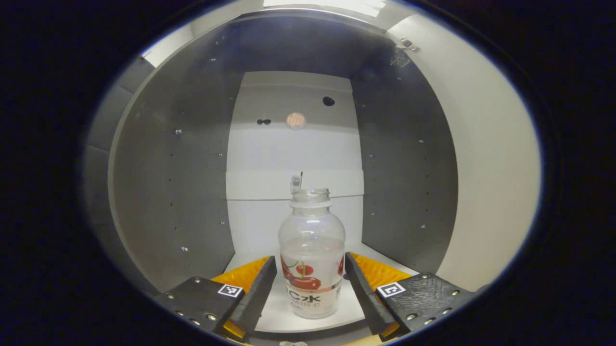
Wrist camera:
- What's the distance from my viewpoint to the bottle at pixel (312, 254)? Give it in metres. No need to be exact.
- about 0.11 m
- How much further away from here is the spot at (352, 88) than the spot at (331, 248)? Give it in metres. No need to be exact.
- about 0.31 m
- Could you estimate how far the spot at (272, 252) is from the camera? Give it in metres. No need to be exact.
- about 0.35 m
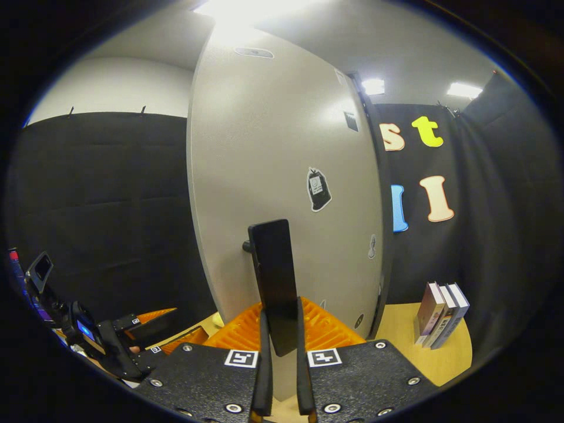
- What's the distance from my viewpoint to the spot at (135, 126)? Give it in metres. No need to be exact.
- about 0.61 m
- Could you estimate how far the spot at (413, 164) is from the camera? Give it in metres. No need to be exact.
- about 0.80 m
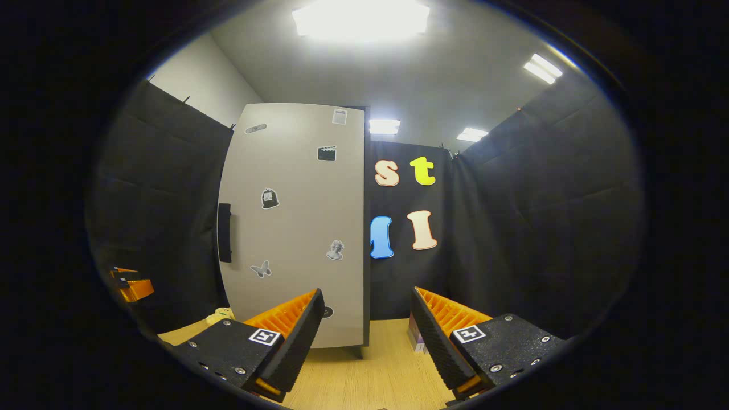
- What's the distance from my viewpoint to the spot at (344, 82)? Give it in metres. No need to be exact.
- about 1.96 m
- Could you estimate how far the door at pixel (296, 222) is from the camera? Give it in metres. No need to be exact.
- about 0.37 m
